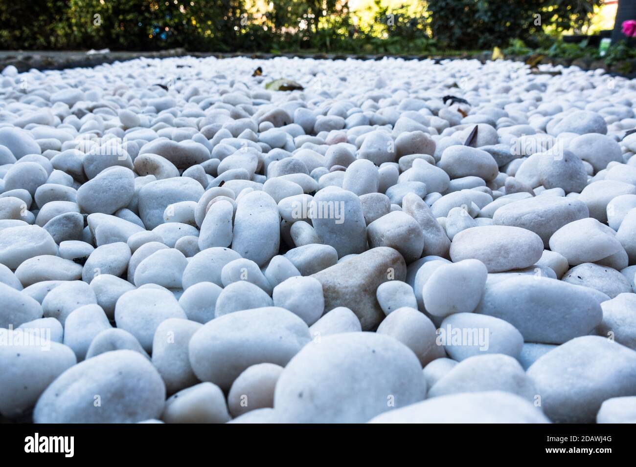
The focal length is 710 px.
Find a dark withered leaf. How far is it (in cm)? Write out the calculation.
Position in the image: (283, 85)
Endpoints: (265, 85), (302, 86)
Span in the image = sqrt((302 - 265)^2 + (86 - 85)^2) = 37 px
Real span ≈ 7.0 cm
Depth = focal length * real span / span in the image = 710 * 7.0 / 37 = 134.3 cm
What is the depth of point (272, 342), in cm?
51.6
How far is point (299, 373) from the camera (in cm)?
47.2
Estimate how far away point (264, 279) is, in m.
0.594
